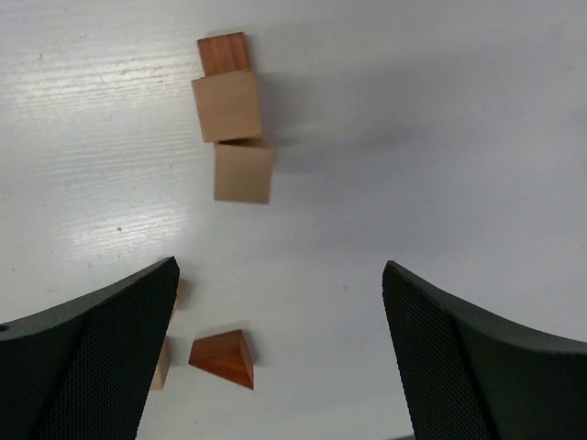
Question: Pulled directly away from the camera, would the tower lead the way ahead of the reddish wedge?
Answer: no

Question: If the camera may only move in a straight line, which of the tower or the reddish wedge is the longer trip to bump?
Answer: the reddish wedge

